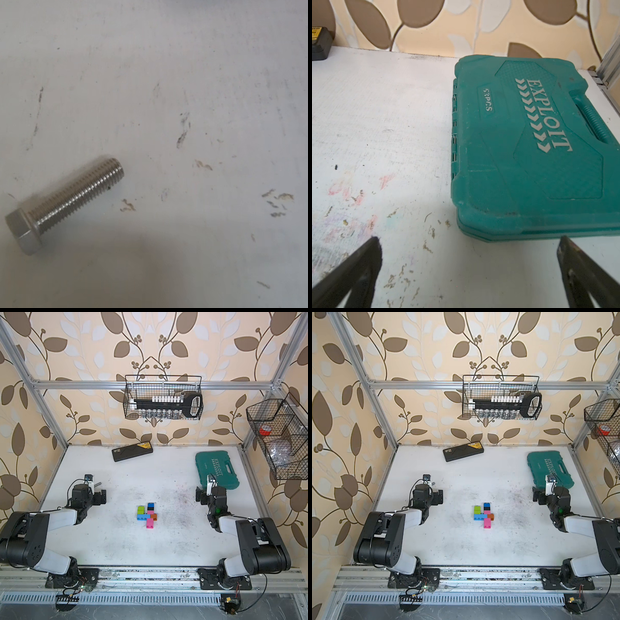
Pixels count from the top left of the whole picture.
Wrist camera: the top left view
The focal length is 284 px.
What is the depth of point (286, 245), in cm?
14.8
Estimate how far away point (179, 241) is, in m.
0.15
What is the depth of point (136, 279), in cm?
14.5
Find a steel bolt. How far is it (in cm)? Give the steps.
Location: (63, 206)
Opposite edges: (15, 237), (123, 171)
Apparent size = √((123 − 15)² + (237 − 171)²) = 127 px
Real size ≈ 6.4 cm
Depth = focal length × real size ÷ apparent size = 284 × 6.4 ÷ 127 = 14.3 cm
